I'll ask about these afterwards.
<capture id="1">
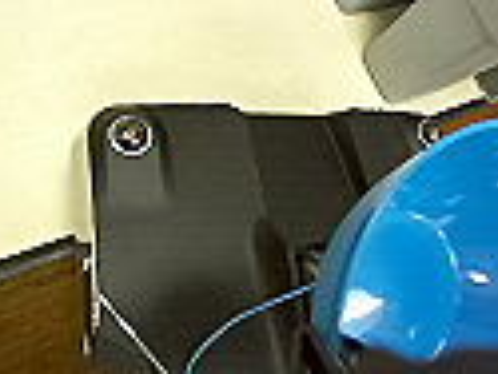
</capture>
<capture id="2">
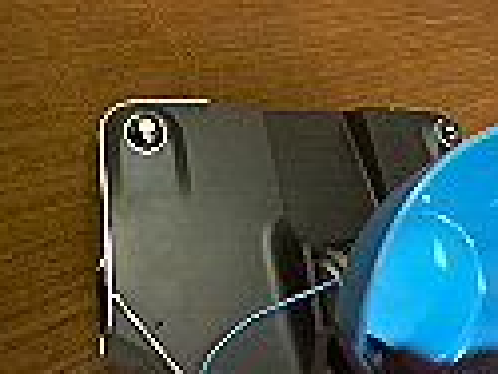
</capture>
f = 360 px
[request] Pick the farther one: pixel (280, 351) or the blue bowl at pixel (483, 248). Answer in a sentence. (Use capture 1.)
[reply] That would be pixel (280, 351).
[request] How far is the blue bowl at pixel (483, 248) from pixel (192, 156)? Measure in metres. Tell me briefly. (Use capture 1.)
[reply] ~0.384 m
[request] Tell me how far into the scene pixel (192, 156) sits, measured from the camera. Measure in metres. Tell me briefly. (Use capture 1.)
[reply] Maybe 0.510 m.
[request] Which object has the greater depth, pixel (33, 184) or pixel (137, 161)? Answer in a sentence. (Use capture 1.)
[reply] My answer is pixel (33, 184).
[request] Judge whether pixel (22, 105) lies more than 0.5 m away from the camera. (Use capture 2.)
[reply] Yes.
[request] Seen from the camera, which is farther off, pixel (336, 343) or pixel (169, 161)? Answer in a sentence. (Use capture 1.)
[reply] My answer is pixel (169, 161).
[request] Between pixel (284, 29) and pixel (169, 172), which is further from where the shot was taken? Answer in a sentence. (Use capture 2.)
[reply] Pixel (284, 29) lies farther out.
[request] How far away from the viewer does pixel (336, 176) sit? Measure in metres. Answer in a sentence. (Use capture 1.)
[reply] Pixel (336, 176) sits about 0.627 m away.
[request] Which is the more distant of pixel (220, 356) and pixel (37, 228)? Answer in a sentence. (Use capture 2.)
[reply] Pixel (37, 228) is deeper.
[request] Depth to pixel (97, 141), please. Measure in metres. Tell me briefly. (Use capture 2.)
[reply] Looks like 0.613 m.
